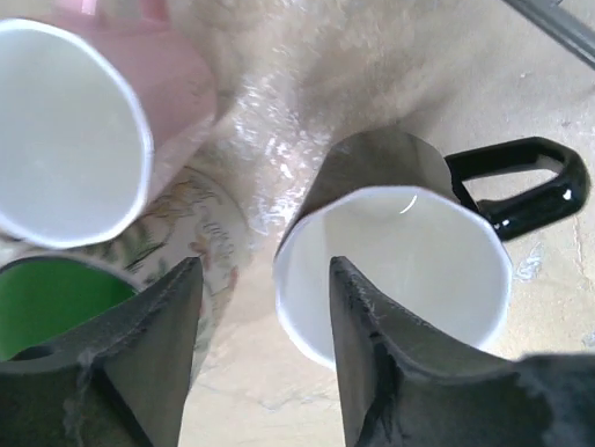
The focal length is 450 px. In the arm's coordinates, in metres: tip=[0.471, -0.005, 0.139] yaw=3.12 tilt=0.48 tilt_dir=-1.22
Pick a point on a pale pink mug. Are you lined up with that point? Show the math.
Pale pink mug: pixel (64, 129)
Spot straight below the gripper: (274, 246)
Error right in the image: about -0.097 m
Error up in the image: about 0.031 m
Image right, in the arm's axes = (cos(yaw), sin(yaw)) = (cos(3.12), sin(3.12)) = (-1.000, 0.022)
Image up, in the arm's axes = (-sin(yaw), cos(yaw)) = (-0.022, -1.000)
Move = error right * image right + error up * image up = -0.097 * (-1.000, 0.022) + 0.031 * (-0.022, -1.000) = (0.096, -0.033) m
New position = tip + move = (0.471, -0.005) + (0.096, -0.033) = (0.567, -0.038) m
Distance to move = sqrt(0.096^2 + (-0.033)^2) = 0.102 m
Lined up (within 0.02 m)? 0.102 >= 0.02, so no
